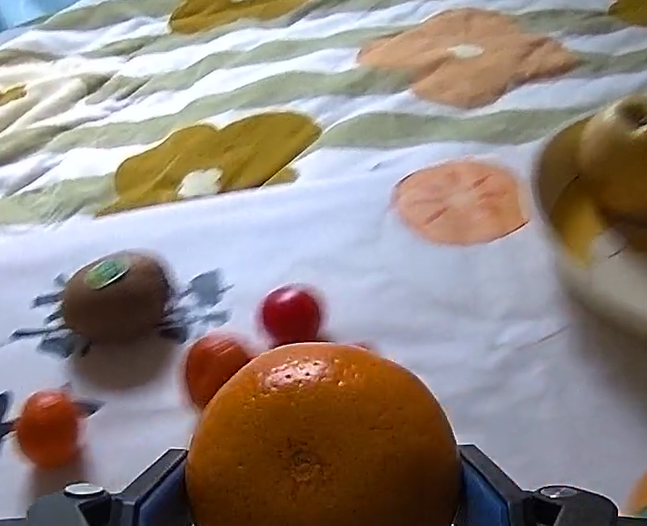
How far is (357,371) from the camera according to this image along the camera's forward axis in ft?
0.415

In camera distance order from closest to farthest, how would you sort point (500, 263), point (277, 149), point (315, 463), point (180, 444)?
point (315, 463) < point (180, 444) < point (500, 263) < point (277, 149)

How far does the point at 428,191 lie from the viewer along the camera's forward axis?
424 millimetres

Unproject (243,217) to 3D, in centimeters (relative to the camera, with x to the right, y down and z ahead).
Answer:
(-5.0, -2.9, 43.3)

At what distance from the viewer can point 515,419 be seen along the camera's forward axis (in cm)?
29.7

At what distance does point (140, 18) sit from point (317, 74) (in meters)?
0.481

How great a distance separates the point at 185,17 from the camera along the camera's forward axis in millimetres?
1180

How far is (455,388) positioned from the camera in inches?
12.39

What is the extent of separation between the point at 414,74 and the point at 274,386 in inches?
32.69

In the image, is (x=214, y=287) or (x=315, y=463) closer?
(x=315, y=463)

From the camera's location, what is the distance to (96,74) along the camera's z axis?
107.1 centimetres

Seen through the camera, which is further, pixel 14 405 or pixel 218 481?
pixel 14 405

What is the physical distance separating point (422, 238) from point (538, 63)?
614mm

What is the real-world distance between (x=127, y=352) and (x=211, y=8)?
37.89 inches

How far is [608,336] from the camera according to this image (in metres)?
0.321

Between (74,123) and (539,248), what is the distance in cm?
79.5

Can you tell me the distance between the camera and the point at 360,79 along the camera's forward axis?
90.1 centimetres

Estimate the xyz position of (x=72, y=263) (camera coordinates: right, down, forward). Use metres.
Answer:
(-0.160, -0.001, 0.425)

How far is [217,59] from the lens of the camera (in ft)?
3.388

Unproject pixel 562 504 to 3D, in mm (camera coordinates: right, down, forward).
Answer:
(36, 36, 97)

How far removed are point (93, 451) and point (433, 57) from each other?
0.765 meters

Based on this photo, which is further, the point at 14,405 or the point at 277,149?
the point at 277,149

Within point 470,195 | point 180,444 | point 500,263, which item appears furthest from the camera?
point 470,195
